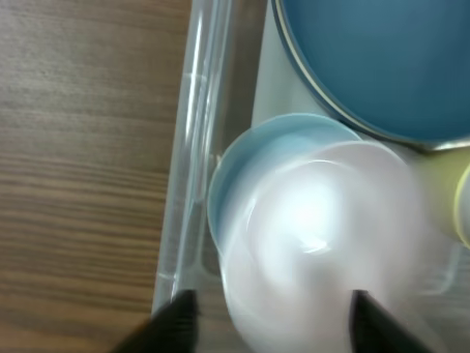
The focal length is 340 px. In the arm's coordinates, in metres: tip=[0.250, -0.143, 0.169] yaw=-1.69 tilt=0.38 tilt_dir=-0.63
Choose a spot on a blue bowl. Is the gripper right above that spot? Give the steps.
Blue bowl: pixel (421, 68)
Where the gripper would land: (231, 200)
Gap right in the picture ≈ 0.143 m
Gap up in the picture ≈ 0.104 m
Picture right, in the arm's axes = (cos(yaw), sin(yaw)) = (cos(-1.69), sin(-1.69)) = (-0.119, -0.993)
Picture up, in the arm's axes = (-sin(yaw), cos(yaw)) = (0.993, -0.119)
Move = gap right × picture right + gap up × picture up = 0.143 × (-0.119, -0.993) + 0.104 × (0.993, -0.119) = (0.086, -0.154) m
Goal = tip + move = (0.250, -0.143) + (0.086, -0.154) = (0.336, -0.297) m
Distance to move = √(0.086² + (-0.154)²) = 0.176 m
Lined up (within 0.02 m)? 0.176 ≥ 0.02, so no
